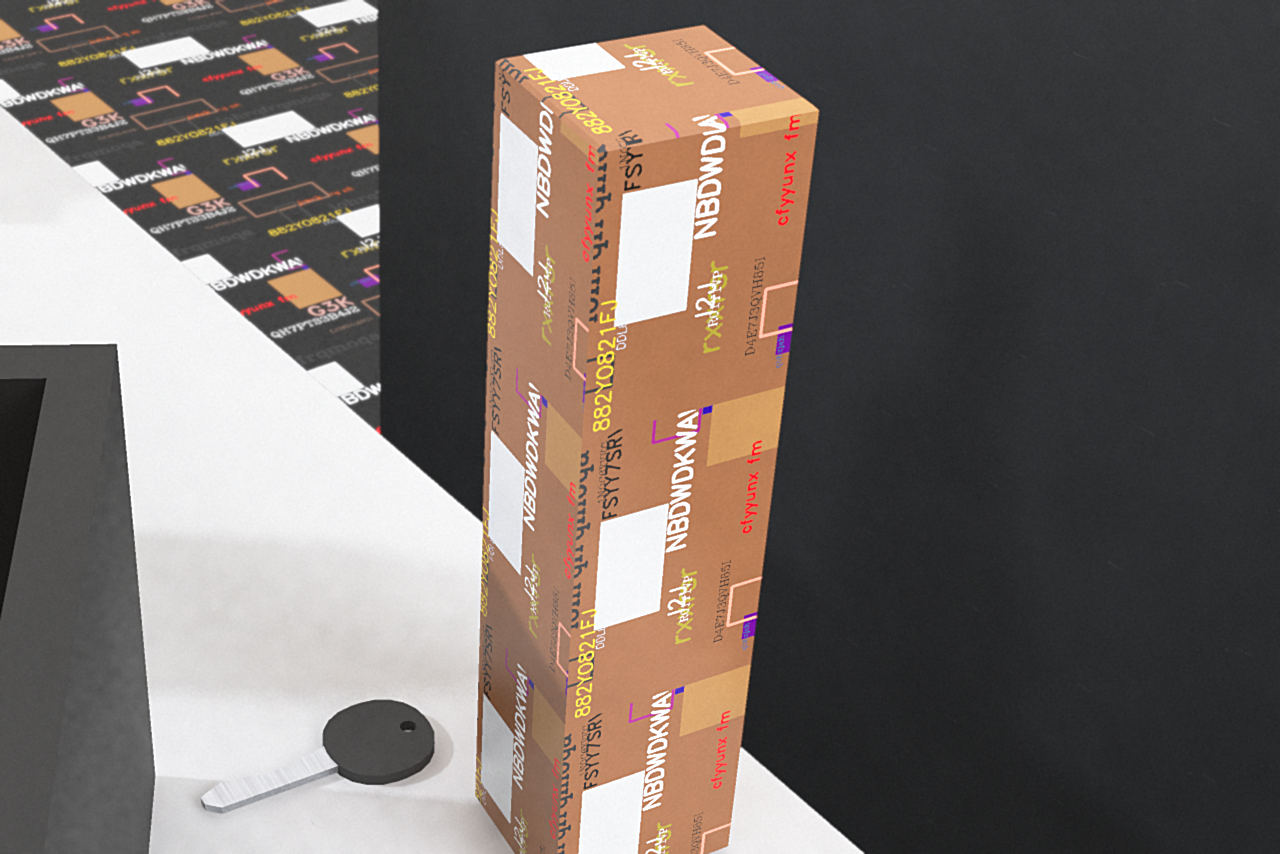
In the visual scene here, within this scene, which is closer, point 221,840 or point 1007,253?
point 221,840

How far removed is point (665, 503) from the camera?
0.412 metres

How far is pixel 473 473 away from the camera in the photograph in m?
1.226

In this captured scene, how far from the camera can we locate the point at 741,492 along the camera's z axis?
1.383 ft

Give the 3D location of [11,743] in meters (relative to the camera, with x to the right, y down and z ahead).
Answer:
(-0.099, 0.050, 0.326)

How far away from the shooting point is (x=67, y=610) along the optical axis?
0.354 metres

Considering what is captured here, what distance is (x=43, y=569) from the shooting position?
362 millimetres

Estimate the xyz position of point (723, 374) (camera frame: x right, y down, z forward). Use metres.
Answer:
(0.016, -0.010, 0.401)

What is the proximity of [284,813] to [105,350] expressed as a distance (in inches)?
4.92

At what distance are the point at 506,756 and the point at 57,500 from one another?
13.1cm

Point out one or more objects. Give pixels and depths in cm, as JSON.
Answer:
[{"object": "key", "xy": [345, 751], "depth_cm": 49.7}]

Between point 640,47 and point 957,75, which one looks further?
point 957,75

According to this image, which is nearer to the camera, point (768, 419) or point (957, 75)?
point (768, 419)

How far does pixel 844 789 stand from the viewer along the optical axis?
102.7 cm

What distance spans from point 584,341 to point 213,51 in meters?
2.054

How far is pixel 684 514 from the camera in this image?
0.417 m

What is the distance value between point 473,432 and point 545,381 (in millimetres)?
814

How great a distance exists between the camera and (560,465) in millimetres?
403
